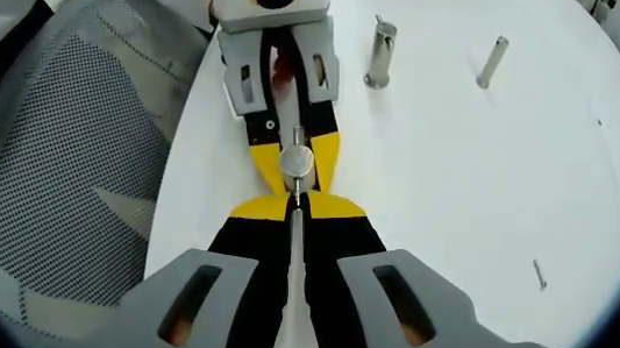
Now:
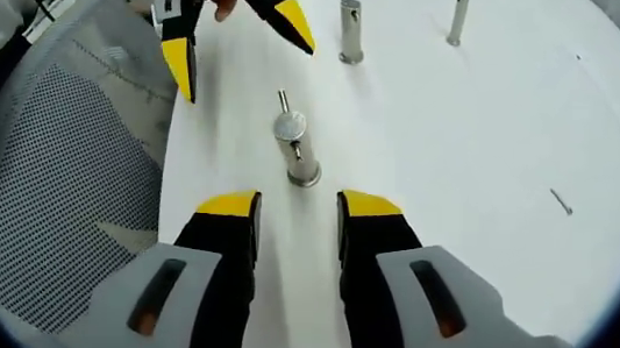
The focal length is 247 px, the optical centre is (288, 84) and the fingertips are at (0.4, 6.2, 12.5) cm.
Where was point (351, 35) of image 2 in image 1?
[381, 59]
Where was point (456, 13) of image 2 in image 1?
[492, 55]
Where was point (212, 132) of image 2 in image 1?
[223, 126]
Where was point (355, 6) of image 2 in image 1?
[390, 32]
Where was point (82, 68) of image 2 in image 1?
[101, 38]
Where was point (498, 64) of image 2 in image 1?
[521, 118]
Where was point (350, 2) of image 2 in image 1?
[386, 27]
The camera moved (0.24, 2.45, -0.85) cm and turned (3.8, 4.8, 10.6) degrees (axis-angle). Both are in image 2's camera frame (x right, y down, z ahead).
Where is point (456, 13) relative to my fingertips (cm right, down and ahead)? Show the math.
Match in image 1: (492, 55)
Lens distortion: large, but it mostly cancels out here
Without the rotation = (492, 55) rotated by (-3.8, -4.8, -10.6) degrees = (451, 40)
Parallax in y = 40 - 13 = 27 px
Pixels from centre = 40 - 84 = -44 px
Depth = (focal length * move down - pixels from centre * move ahead) / parallax = (247 * 2.45 - (-44) * (-0.85)) / 27 = (605.15 - 37.4) / 27 = 567.75 / 27 = 21.0 cm
Right of the camera: about 17.9 cm
Down from the camera: about -7.6 cm
From the fingertips = (right, down, depth) - fingertips = (17.9, -7.6, 21.0) - (0.4, 6.2, 12.5) = (17.5, -13.8, 8.5) cm
Is that point where the fingertips would close? no
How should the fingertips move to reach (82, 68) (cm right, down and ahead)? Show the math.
Match in image 1: (101, 38)
Lens distortion: too large to triangulate
Estimated depth: about 19.2 cm
Right of the camera: about -21.8 cm
Down from the camera: about -1.8 cm
From the fingertips = (right, down, depth) - fingertips = (-21.8, -1.8, 19.2) - (0.4, 6.2, 12.5) = (-22.2, -8.0, 6.7) cm
Is that point where the fingertips would close? no
